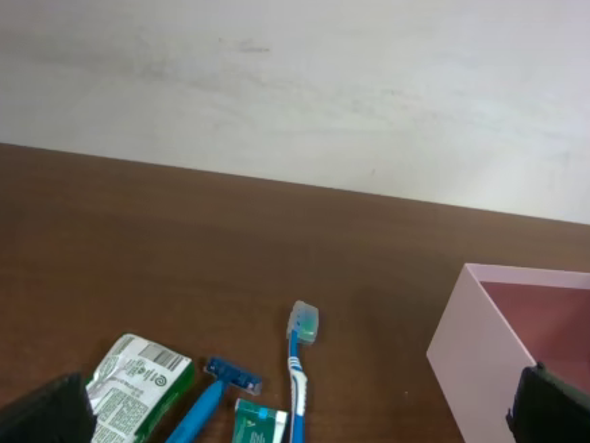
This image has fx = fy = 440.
Q: The toothpaste tube at 261,422 — how much sideways and how much up or down to line up, in mm? Use signs: + is right and up.
A: (-28, -149)
Q: gripper pushed 240 millimeters where it points... still short of the toothpaste tube at 261,422? (Y/N)
A: N.
Q: How far should I advance the hand so its fingertips are level with the toothbrush at 303,316, in mm?
A: 224
Q: How far does the hand have to reach forward to get level with the blue razor at 228,373, in mm?
A: 158
Q: How far does the hand need to go straight ahead to be even with the green packet at 138,384, in mm?
A: 120
Q: Which way, and how far, should the hand shift sideways to be centered on the blue razor at 228,373, in mm? Use signs: + is right.
A: -53
Q: does the gripper need to shift right to line up with the green packet at 138,384
(Y/N)
A: N.
